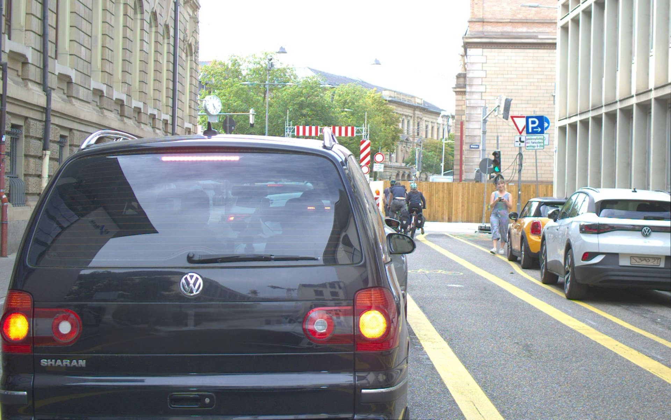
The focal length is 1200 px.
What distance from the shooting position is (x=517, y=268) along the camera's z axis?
78.0ft

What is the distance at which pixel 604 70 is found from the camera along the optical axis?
127 ft

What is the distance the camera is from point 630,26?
36.7m

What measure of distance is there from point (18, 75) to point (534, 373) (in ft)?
52.4

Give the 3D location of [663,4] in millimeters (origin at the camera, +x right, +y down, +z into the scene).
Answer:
(9043, -5459, 32750)

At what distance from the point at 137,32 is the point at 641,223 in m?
23.3

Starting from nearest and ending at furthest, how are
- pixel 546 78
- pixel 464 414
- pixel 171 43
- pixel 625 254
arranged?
pixel 464 414, pixel 625 254, pixel 171 43, pixel 546 78

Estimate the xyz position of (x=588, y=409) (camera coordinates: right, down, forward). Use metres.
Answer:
(1.81, 1.44, 8.50)

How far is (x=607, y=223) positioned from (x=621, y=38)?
21664mm

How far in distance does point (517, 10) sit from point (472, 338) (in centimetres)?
5405

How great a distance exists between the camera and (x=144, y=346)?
4.73 m

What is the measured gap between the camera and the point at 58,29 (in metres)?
25.8

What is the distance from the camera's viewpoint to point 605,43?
38.8 meters

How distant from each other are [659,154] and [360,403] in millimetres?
29444

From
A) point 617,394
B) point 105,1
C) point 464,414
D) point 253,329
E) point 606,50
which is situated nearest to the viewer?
point 253,329

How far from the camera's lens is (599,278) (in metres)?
16.5

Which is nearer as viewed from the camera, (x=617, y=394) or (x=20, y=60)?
(x=617, y=394)

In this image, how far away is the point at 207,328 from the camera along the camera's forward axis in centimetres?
472

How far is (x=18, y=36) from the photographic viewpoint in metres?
24.6

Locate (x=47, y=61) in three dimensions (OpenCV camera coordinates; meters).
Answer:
(-6.06, -3.03, 25.39)

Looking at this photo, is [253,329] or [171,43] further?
[171,43]

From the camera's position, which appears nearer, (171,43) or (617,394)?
(617,394)

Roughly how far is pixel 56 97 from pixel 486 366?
17.2m
